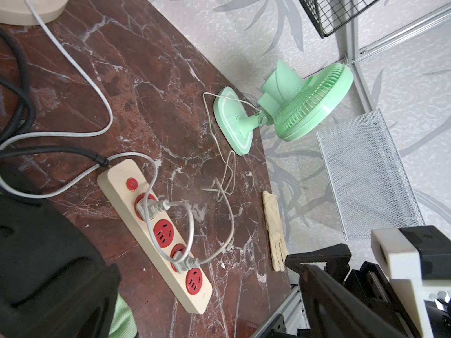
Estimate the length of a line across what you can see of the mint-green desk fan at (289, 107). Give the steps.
Actual size: about 17.0 cm
Edges: (272, 73), (303, 135)
Apparent size = sqrt((303 - 272)^2 + (135 - 73)^2) = 69 px
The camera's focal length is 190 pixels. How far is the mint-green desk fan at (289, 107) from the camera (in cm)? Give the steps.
Distance = focal length * actual size / apparent size = 190 * 17.0 / 69 = 46.8 cm
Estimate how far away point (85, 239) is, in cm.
21.4
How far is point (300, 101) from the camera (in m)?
0.47
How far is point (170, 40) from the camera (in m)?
0.47
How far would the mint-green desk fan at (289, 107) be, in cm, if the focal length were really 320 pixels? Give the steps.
Distance = focal length * actual size / apparent size = 320 * 17.0 / 69 = 78.8 cm
